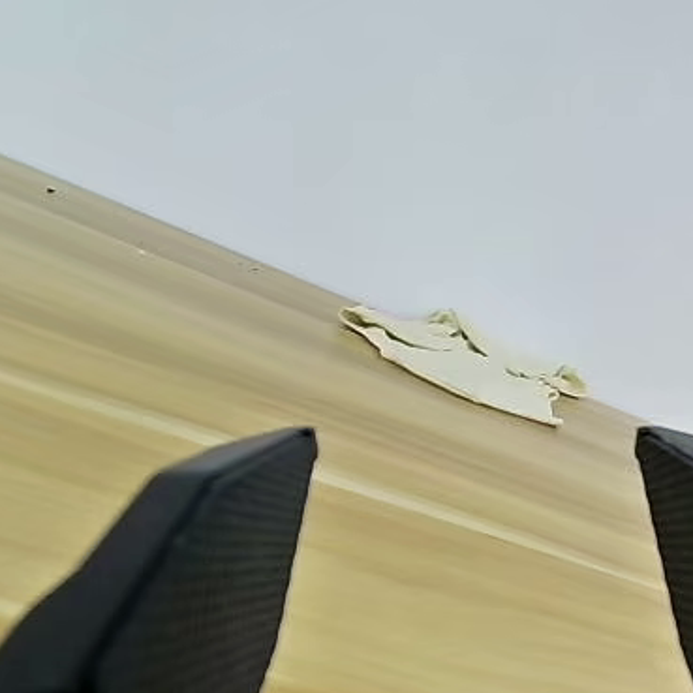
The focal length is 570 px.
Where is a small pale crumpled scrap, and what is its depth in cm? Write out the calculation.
Position in the image: (461, 359)
Edge pixels: (354, 306), (555, 403)
Size in pixels = √((555 - 354)² + (403 - 306)²) = 223 px
Real size ≈ 22.1 cm
Distance from the camera = focal length × real size / size in pixels = 570 × 22.1 / 223 = 56.5 cm
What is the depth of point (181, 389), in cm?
28.6
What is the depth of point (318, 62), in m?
0.52
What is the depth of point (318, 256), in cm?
58.6
